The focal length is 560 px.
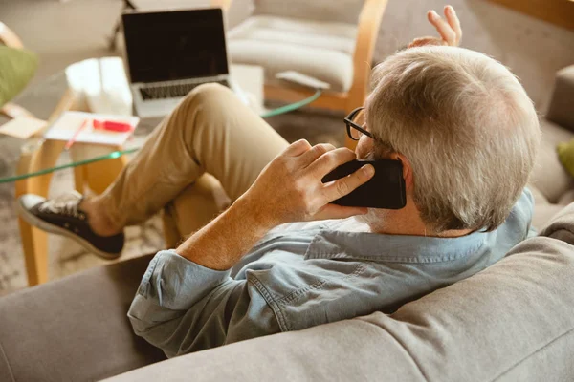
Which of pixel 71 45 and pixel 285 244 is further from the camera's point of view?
pixel 71 45

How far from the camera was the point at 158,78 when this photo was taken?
2.03 meters

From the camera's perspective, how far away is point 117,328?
1185mm

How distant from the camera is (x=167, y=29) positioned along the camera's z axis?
78.4 inches

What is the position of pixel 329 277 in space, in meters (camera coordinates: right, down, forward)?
(0.07, 0.14, 0.92)

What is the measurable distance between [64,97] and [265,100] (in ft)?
2.28

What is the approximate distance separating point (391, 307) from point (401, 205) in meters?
0.16

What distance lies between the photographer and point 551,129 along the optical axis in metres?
1.99

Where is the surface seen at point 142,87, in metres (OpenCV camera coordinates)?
(-0.52, -0.37, 2.00)

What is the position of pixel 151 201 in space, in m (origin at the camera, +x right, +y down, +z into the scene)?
(-0.38, 0.03, 1.57)

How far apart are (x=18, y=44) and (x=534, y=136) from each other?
7.10 ft

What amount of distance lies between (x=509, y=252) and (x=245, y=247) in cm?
46

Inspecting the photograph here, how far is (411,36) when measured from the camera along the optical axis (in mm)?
3334

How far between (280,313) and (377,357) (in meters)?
0.22

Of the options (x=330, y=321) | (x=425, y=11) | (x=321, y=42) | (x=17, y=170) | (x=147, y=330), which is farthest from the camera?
(x=425, y=11)

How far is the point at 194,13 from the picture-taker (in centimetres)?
200

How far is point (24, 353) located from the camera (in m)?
1.11

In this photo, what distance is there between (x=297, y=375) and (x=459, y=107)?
44 centimetres

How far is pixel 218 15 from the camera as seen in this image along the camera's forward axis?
2.03m

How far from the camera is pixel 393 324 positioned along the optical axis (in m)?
0.75

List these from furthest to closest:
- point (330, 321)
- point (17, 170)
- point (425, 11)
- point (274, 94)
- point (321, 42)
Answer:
point (425, 11) → point (321, 42) → point (274, 94) → point (17, 170) → point (330, 321)

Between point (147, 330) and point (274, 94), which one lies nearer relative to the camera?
point (147, 330)
